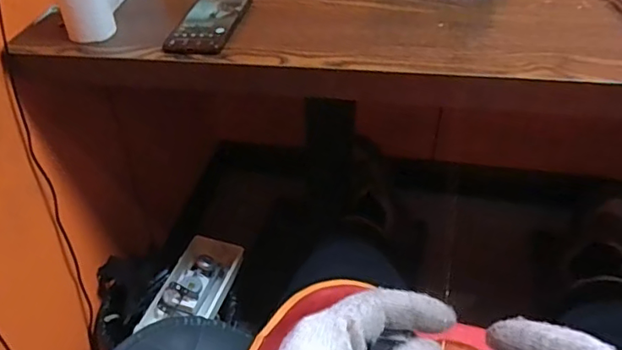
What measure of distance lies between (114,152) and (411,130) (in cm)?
73.8

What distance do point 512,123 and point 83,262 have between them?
93.2 cm

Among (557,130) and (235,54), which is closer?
(235,54)

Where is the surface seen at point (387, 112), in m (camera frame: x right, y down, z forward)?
(0.176, -0.150, 1.331)

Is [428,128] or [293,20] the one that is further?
[428,128]

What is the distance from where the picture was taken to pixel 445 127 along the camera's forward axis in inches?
51.88

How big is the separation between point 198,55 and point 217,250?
466mm

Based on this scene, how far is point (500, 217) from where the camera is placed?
1.267 m

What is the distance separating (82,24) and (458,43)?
0.431 m

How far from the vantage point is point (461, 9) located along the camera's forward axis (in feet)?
2.215

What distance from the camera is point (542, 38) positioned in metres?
0.611

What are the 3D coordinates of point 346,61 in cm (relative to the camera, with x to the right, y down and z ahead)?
(3.6, -12.2, 59.1)

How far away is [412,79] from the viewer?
1285mm

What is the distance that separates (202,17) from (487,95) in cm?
77.4

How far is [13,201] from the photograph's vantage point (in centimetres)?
70.0

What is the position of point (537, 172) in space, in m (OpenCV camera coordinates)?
(0.479, -0.005, 1.243)

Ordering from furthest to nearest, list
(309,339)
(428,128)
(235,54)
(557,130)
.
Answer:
(428,128), (557,130), (235,54), (309,339)

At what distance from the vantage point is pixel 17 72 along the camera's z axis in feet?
2.100

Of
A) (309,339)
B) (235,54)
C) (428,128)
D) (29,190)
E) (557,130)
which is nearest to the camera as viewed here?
(309,339)

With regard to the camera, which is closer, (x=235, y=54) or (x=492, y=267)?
(x=235, y=54)

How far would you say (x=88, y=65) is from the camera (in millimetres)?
778

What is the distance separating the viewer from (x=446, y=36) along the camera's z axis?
2.047 feet

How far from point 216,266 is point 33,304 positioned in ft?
1.044
